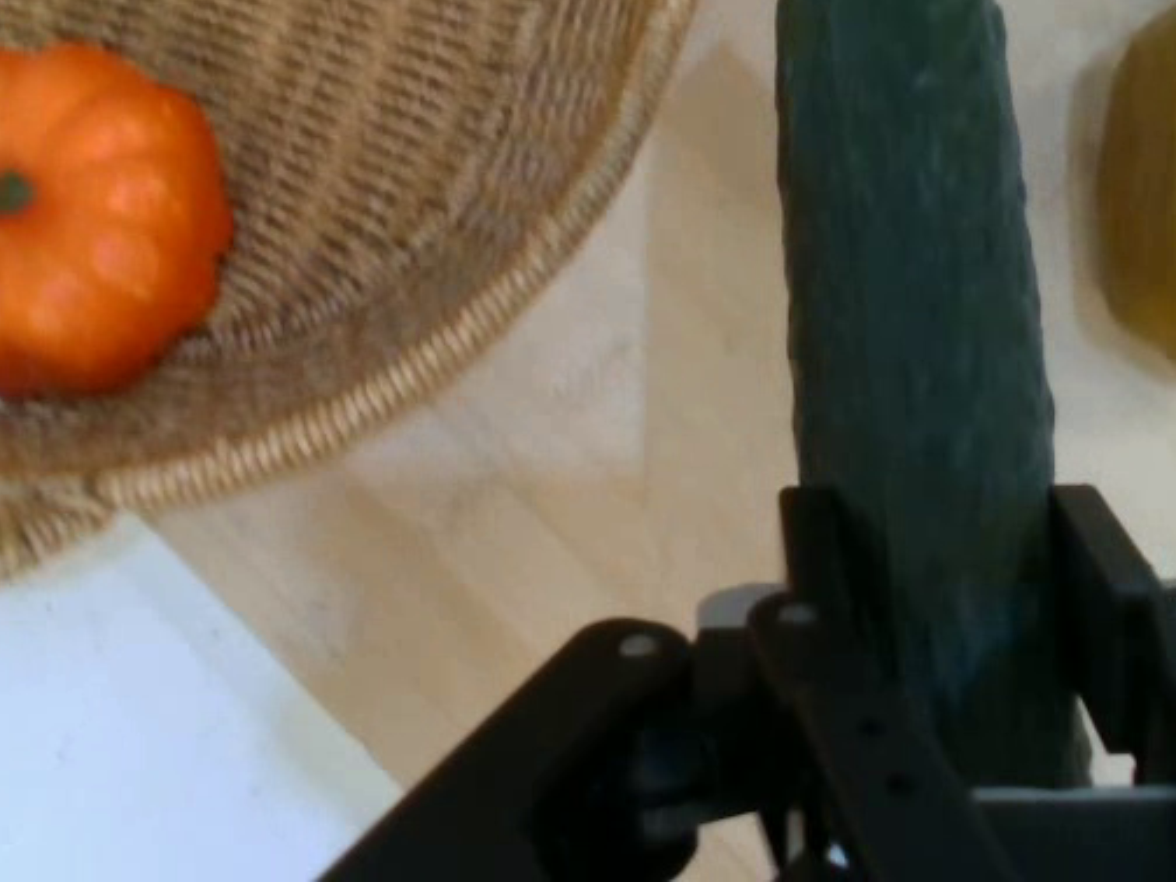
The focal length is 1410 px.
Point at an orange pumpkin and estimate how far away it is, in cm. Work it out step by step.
Pixel: (73, 218)
Edge pixels: (83, 397), (84, 43)
Size in pixels = sqrt((84 - 83)^2 + (397 - 43)^2) = 354 px
Actual size: about 8.1 cm
Depth = focal length * actual size / size in pixels = 1410 * 8.1 / 354 = 32.3 cm
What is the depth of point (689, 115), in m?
0.37
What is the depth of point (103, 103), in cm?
31.6
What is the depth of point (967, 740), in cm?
16.2
